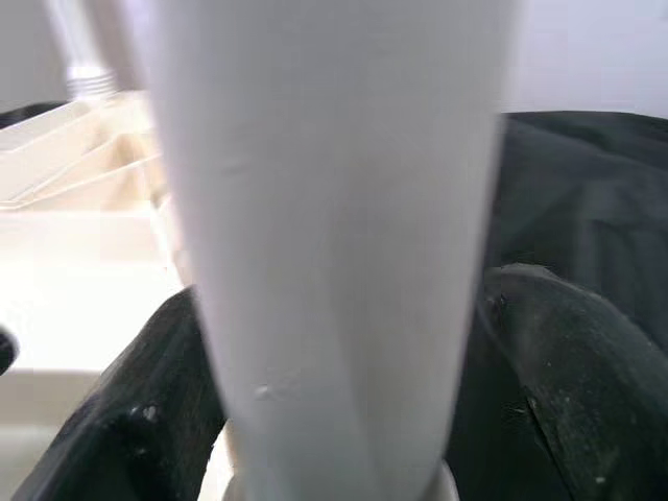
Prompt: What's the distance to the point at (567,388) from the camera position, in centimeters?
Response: roughly 6.7 centimeters

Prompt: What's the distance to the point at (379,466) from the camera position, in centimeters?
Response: roughly 6.7 centimeters

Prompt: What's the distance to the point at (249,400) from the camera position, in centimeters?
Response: roughly 6.3 centimeters

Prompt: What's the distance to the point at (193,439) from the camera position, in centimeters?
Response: roughly 6.5 centimeters

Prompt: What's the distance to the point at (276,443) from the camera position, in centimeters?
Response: roughly 6.3 centimeters

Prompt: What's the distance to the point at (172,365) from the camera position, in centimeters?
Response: roughly 6.2 centimeters

